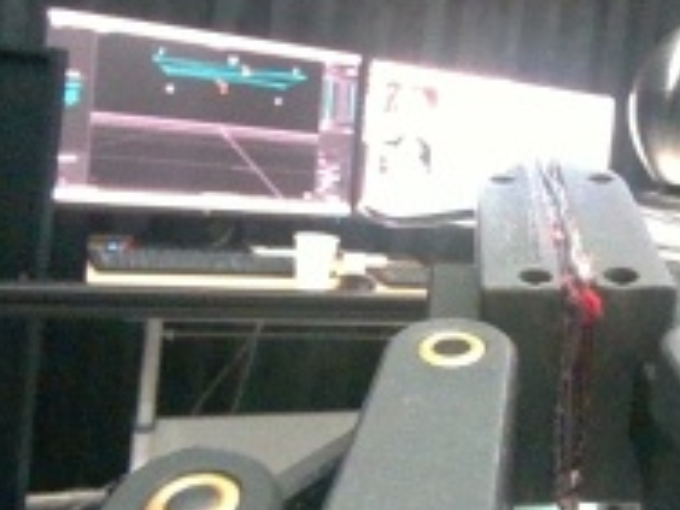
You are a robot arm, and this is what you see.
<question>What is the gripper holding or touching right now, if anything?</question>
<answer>Nothing that I can see.</answer>
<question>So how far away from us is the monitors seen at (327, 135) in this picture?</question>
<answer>1.61 meters or so.</answer>
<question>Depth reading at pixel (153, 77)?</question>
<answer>Its depth is about 1.49 meters.</answer>
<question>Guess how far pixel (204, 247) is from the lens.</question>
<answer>Approximately 1.60 meters.</answer>
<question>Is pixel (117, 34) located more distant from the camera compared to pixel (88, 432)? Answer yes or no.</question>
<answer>no</answer>
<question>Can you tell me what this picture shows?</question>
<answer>A blurry view past dark grey gripper parts shows a desk with two lit screens, a keyboard and a pale cup, in front of a dark curtain-like backdrop.</answer>
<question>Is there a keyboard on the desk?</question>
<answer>Yes, a dark keyboard is on the desk.</answer>
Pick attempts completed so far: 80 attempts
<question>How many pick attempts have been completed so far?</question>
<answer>80 attempts</answer>
